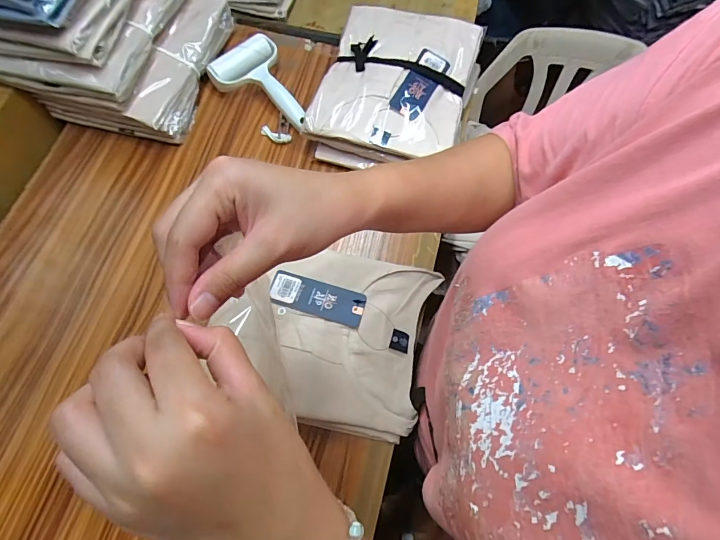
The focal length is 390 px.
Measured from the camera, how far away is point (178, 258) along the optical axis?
0.19m

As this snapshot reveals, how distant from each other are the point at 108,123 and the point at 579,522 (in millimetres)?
715

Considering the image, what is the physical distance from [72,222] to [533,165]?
608mm

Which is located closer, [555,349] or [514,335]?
[555,349]

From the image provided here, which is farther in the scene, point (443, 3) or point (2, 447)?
point (443, 3)

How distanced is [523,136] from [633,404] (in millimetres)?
226

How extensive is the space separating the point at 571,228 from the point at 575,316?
50 millimetres

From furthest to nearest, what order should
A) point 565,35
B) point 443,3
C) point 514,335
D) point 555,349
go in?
point 565,35
point 443,3
point 514,335
point 555,349

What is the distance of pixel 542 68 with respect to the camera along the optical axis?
2.981ft

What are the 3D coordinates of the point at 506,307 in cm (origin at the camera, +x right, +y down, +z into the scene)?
(9.2, 2.4, 24.8)

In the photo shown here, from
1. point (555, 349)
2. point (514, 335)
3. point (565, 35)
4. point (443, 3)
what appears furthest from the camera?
point (565, 35)

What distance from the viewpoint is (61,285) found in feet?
1.76

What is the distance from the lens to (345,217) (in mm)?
224

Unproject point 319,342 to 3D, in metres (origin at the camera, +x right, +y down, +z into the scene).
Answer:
(-0.049, 0.087, 0.476)

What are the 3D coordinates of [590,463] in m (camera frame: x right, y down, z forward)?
(0.100, 0.084, 0.172)

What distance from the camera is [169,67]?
0.59 m

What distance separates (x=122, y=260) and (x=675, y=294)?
602mm

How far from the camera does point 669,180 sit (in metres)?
0.18

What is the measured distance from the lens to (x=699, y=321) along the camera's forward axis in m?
0.16

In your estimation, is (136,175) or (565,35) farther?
(565,35)

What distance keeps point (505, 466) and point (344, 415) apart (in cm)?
27.3

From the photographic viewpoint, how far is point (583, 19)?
1.19m

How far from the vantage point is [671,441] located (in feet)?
0.51
